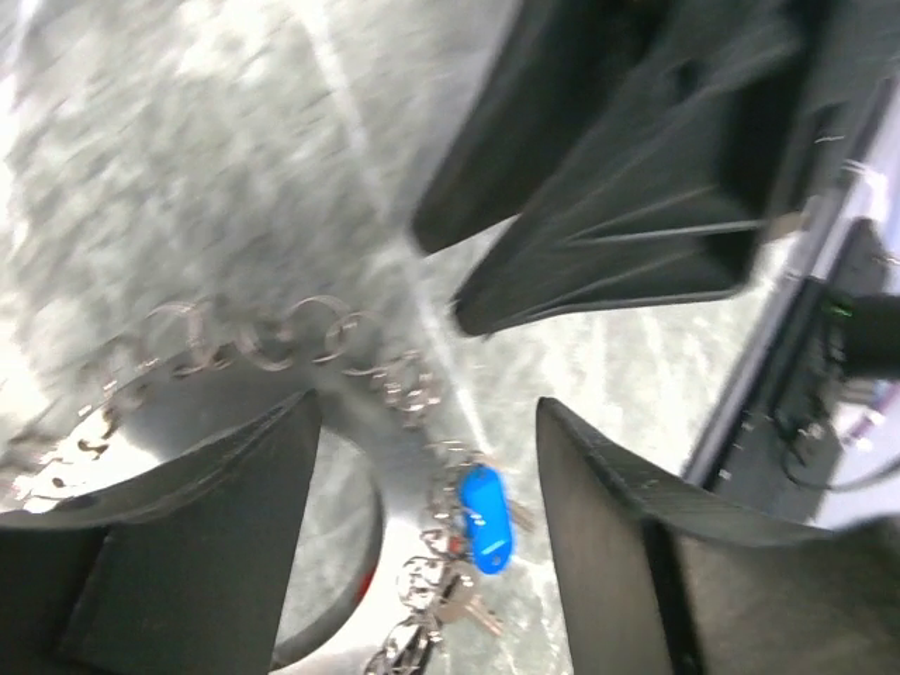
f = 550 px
Give me the longest visible dimension of the blue key located at <483, 498>. Use millimetres. A rough figure will do. Say it as you would aloud. Forty-nine millimetres
